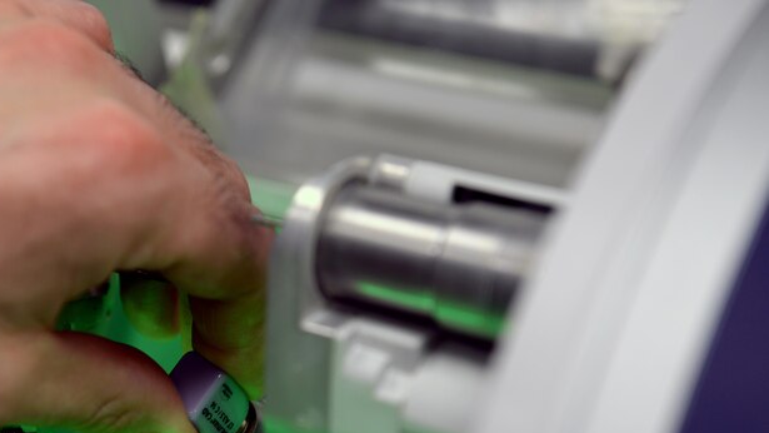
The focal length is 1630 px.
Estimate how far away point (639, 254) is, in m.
0.473
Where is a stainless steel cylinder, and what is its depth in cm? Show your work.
Location: (427, 257)
Endpoints: (319, 242), (529, 269)
Size in pixels = sqrt((529 - 319)**2 + (269 - 242)**2) = 212 px
Physical size ~ 7.0 cm
Distance from the camera = focal length * physical size / size in pixels = 1630 * 7.0 / 212 = 53.8 cm
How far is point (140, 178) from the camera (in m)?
0.564
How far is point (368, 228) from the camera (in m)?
0.549
